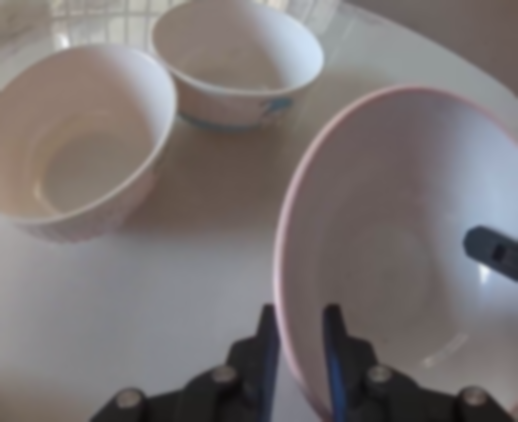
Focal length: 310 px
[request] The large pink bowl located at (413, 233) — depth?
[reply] 16.3 cm
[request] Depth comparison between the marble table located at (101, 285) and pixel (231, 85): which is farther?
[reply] Pixel (231, 85)
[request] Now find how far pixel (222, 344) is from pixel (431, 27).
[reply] 126.7 cm
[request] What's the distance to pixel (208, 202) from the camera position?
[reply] 19.3 cm
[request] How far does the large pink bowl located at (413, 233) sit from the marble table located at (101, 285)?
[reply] 17.9 cm
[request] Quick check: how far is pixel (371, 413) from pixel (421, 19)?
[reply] 126.0 cm
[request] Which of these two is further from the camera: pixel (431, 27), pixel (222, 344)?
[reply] Pixel (431, 27)
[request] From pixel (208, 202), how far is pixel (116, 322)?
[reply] 9.0 cm
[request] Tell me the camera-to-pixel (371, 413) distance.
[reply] 6.1 cm
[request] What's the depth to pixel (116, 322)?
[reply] 14.9 cm
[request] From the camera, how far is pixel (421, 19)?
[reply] 88.8 cm
